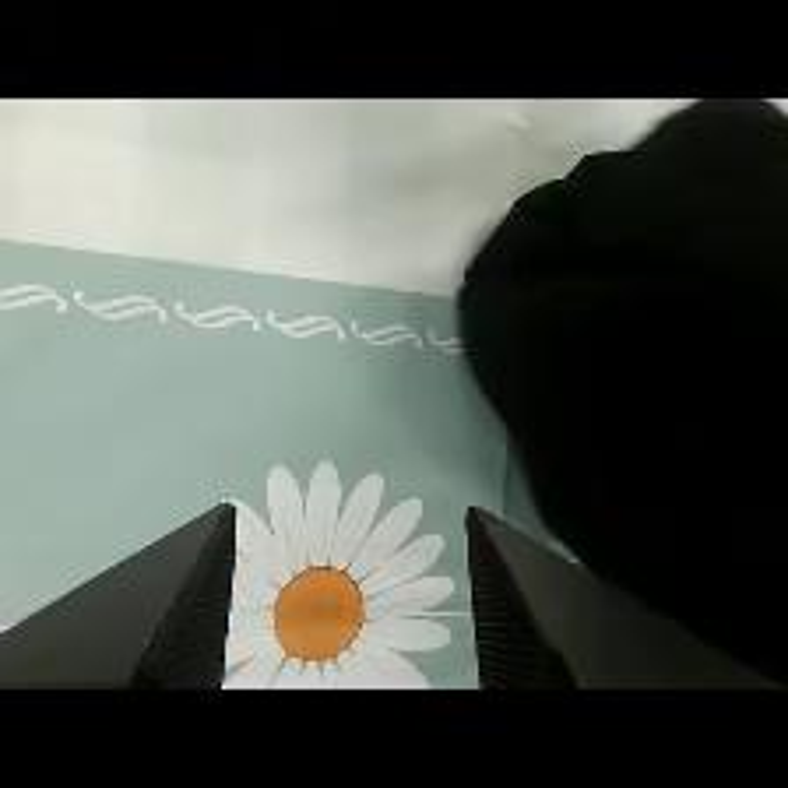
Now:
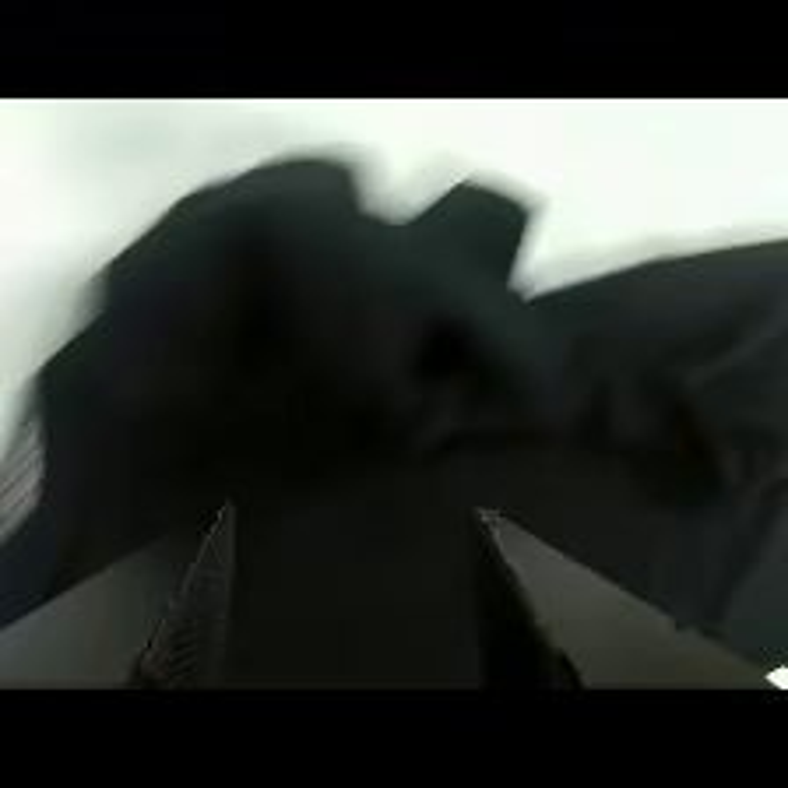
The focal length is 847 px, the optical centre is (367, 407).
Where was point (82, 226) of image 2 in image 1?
out of view
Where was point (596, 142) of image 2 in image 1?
out of view
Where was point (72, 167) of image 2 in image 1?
out of view
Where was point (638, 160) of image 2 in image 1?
out of view
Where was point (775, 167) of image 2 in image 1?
out of view
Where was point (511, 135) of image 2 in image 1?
out of view
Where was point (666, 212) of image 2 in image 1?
out of view
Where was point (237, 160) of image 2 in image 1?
out of view
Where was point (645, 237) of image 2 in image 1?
out of view
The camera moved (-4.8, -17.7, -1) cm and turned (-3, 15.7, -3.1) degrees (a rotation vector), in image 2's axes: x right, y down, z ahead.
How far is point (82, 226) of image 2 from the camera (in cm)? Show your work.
Match in image 1: out of view, so can't triangulate
Depth by eye ≈ 27.1 cm
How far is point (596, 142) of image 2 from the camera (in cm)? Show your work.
Match in image 1: out of view, so can't triangulate
Depth by eye ≈ 42.1 cm
